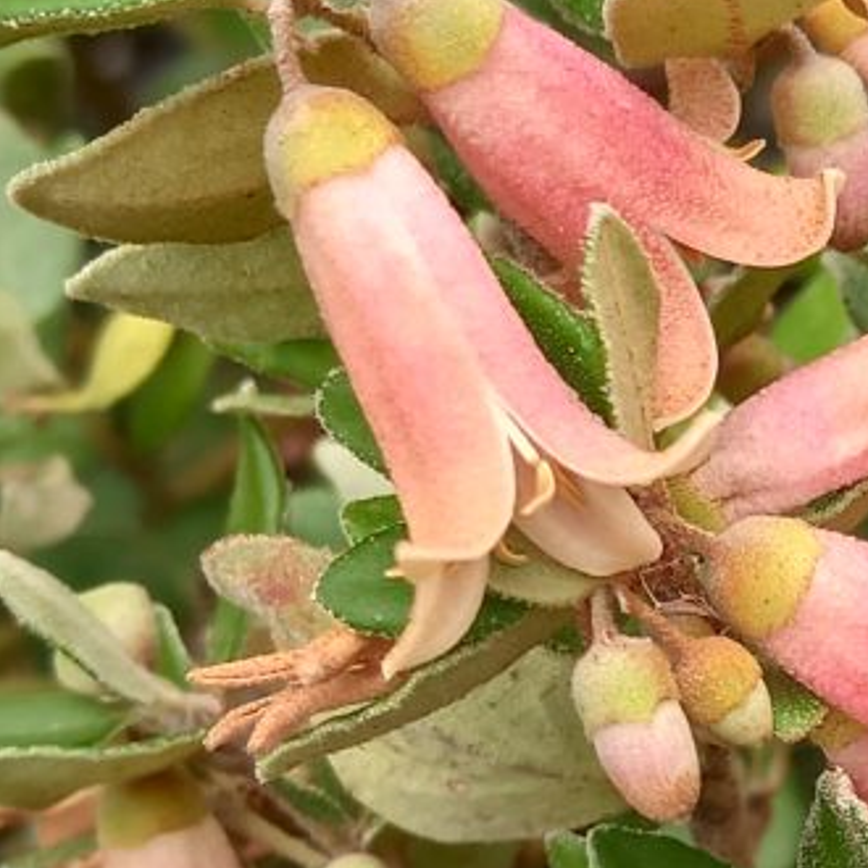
- camera depth of the pink flower tube at (445, 372): 0.179m
- camera range to the flower bud at (832, 140): 0.198m
- the surface at (819, 585) z-depth: 0.188m
- distance from the pink flower tube at (445, 372) to the flower bud at (832, 140): 0.031m
- camera range to the surface at (440, 269): 0.181m
- the surface at (556, 432) distance from lens: 0.178m
- the surface at (353, 177) depth estimate: 0.182m
